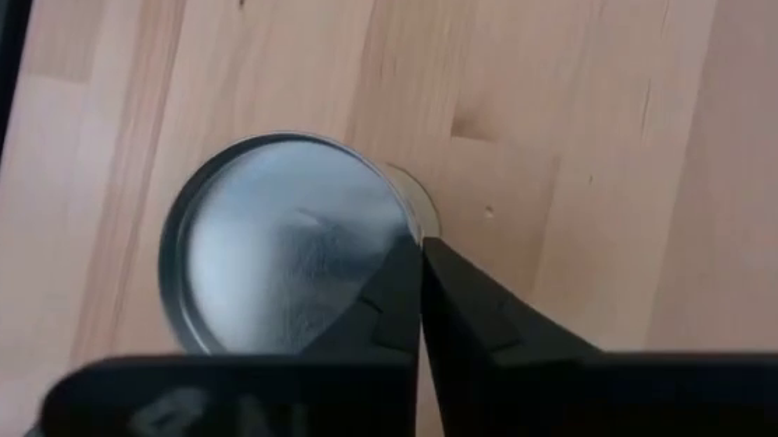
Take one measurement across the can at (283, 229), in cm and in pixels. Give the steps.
Physical size ≈ 6.7 cm
Edges: (171, 326), (366, 159)
Apparent size = √((366 − 171)² + (326 − 159)²) = 257 px
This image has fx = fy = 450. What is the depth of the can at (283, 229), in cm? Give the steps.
Distance from the camera = focal length × physical size ÷ apparent size = 450 × 6.7 ÷ 257 = 11.7 cm
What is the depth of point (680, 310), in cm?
17.9
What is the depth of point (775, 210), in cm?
17.4
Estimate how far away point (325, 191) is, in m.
0.12
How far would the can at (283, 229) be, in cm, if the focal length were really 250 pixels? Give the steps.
Distance from the camera = focal length × physical size ÷ apparent size = 250 × 6.7 ÷ 257 = 6.5 cm
